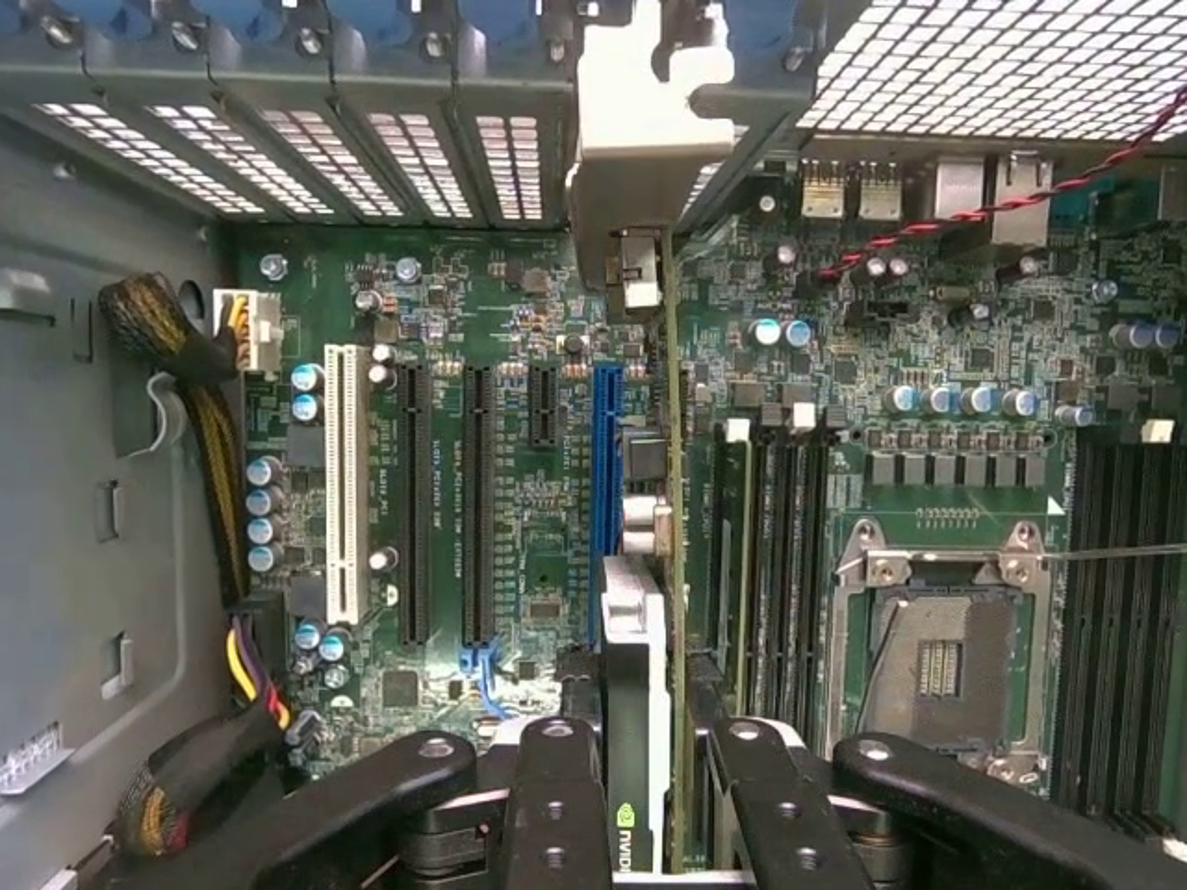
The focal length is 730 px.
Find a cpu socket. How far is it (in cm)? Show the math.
Position in the image: (946, 651)
Endpoints: (830, 646), (1047, 653)
Apparent span = sqrt((1047 - 830)**2 + (653 - 646)**2) = 217 px
Real span ~ 7.7 cm
Distance = focal length * real span / apparent span = 730 * 7.7 / 217 = 25.9 cm
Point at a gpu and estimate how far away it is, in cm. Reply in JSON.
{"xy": [631, 631], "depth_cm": 13.3}
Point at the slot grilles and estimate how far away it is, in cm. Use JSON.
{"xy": [371, 156], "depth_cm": 16.1}
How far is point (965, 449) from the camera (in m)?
0.243
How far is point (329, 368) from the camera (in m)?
0.218
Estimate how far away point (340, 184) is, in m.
0.184
